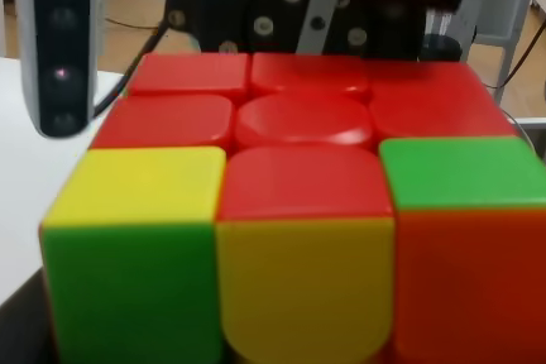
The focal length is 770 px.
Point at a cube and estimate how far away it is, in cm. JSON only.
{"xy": [125, 229], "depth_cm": 7.7}
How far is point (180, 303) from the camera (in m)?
0.080
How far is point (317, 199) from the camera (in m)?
0.080
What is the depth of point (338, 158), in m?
0.089
